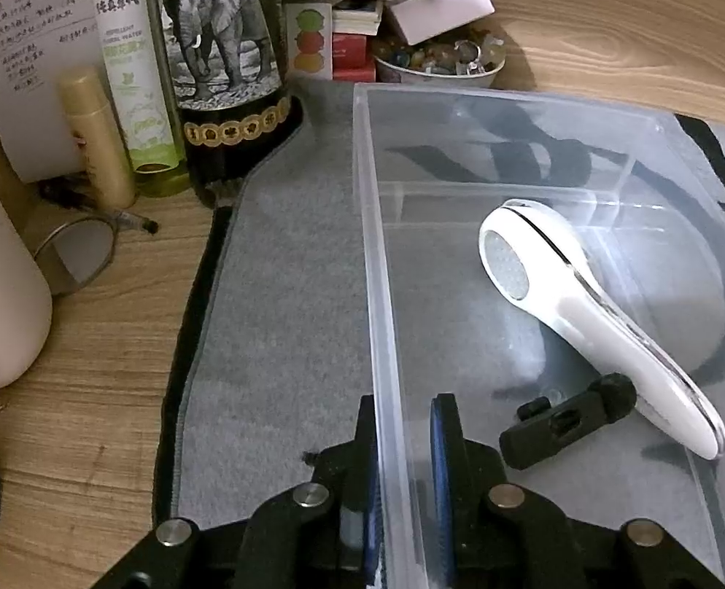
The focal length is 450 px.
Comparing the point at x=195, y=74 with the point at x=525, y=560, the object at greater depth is the point at x=195, y=74.
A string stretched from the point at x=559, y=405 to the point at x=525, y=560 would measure 101 millimetres.
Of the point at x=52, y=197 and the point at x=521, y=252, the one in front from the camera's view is the point at x=521, y=252.
